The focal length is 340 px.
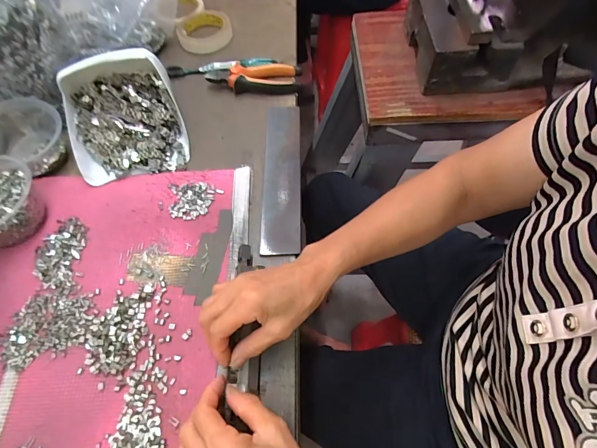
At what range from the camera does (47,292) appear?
38.7 cm

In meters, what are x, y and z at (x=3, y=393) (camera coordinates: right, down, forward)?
(-0.300, 0.172, 0.338)

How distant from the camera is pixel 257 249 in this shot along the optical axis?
419 mm

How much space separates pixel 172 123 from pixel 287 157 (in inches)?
6.95

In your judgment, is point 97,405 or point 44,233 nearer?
point 97,405

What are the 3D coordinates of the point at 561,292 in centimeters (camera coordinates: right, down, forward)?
(19.1, 5.0, 25.5)

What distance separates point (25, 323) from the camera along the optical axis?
0.369 metres

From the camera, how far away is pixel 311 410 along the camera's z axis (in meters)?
0.535

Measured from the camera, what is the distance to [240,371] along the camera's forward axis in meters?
0.334

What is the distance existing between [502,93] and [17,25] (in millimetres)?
701

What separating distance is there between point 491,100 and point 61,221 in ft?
2.194

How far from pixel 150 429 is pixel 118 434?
3.1cm

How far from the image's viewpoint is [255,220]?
0.444 m

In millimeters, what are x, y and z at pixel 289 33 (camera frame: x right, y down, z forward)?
(-17, -357, 650)

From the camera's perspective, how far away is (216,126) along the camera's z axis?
522 mm

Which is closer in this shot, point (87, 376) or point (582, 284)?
point (582, 284)

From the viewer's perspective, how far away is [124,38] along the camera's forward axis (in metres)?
0.557

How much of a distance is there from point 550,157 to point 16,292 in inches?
22.16

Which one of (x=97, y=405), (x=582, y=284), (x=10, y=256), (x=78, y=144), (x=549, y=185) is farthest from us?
(x=78, y=144)

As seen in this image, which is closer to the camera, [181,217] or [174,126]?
[181,217]

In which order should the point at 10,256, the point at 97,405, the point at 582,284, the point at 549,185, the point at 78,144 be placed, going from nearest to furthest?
1. the point at 582,284
2. the point at 549,185
3. the point at 97,405
4. the point at 10,256
5. the point at 78,144

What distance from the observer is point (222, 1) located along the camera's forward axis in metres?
0.700

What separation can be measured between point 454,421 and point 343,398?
185 mm
